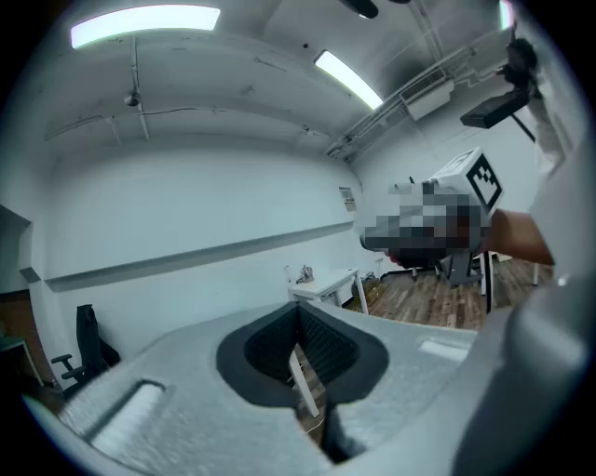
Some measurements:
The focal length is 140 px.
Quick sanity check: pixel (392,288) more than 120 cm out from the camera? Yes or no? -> yes
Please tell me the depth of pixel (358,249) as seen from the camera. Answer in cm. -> 292
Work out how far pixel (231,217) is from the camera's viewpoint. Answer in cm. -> 155
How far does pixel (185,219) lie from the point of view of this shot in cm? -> 126
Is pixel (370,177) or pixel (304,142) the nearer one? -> pixel (304,142)
